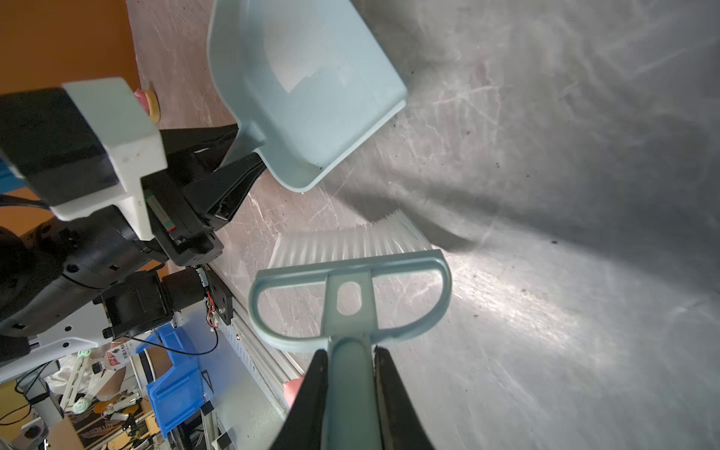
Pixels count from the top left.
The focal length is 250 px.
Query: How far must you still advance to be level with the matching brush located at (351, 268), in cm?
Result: 3.7 centimeters
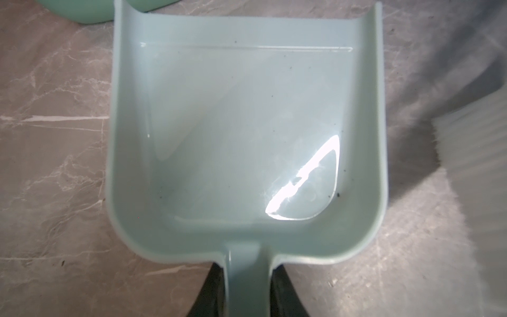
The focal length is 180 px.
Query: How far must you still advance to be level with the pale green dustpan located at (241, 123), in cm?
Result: 3.7 centimeters
